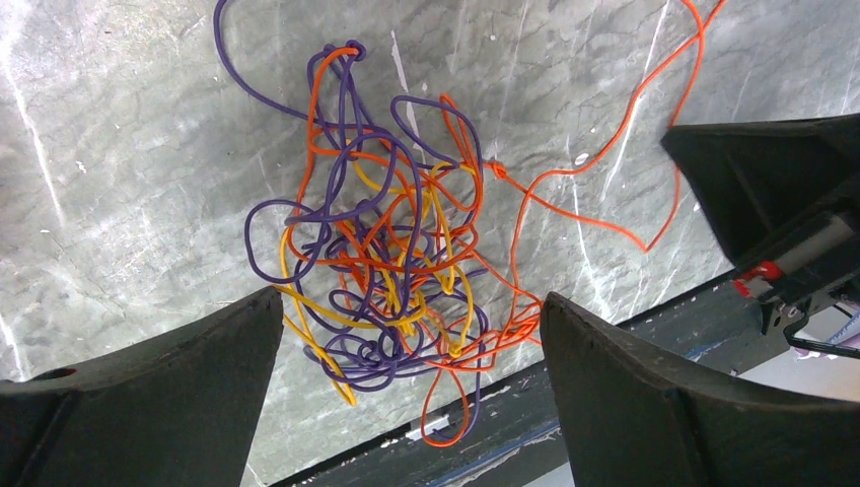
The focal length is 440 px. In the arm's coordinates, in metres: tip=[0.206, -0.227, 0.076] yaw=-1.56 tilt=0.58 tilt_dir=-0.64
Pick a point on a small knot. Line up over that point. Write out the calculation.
Small knot: pixel (353, 43)
Where the gripper would land: (368, 234)
Gap right in the picture ≈ -0.002 m
Gap up in the picture ≈ 0.078 m
Picture right, in the arm's axes = (cos(yaw), sin(yaw)) = (cos(-1.56), sin(-1.56)) = (0.011, -1.000)
Picture up, in the arm's axes = (-sin(yaw), cos(yaw)) = (1.000, 0.011)
Move = gap right × picture right + gap up × picture up = -0.002 × (0.011, -1.000) + 0.078 × (1.000, 0.011) = (0.078, 0.003) m
New position = tip + move = (0.206, -0.227) + (0.078, 0.003) = (0.284, -0.224) m
Distance to move = √(0.078² + 0.003²) = 0.078 m
Lined up to begin with (within 0.02 m)? 0.078 ≥ 0.02, so no
